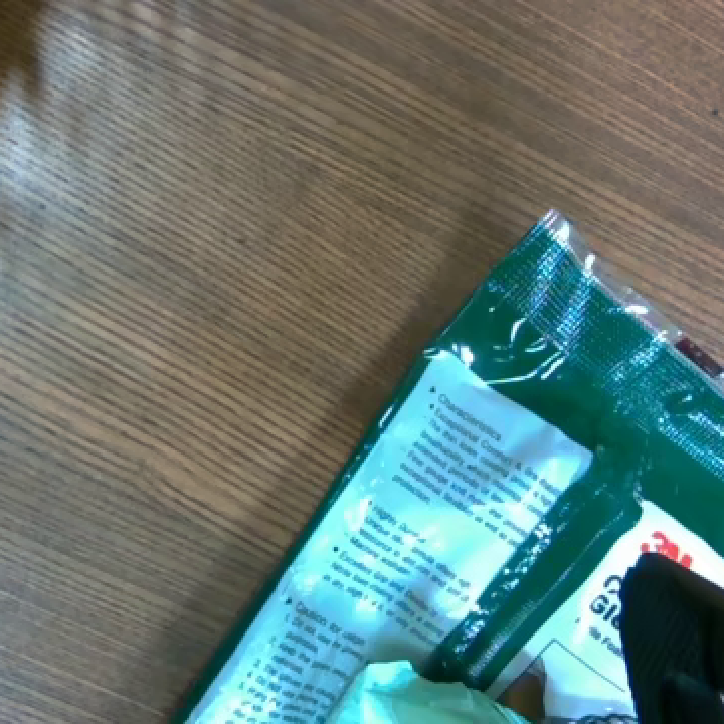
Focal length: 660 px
Determine how far the end effector tips are from the green packet at (568, 451). Report lengths in centimetres.
Answer: 11 cm
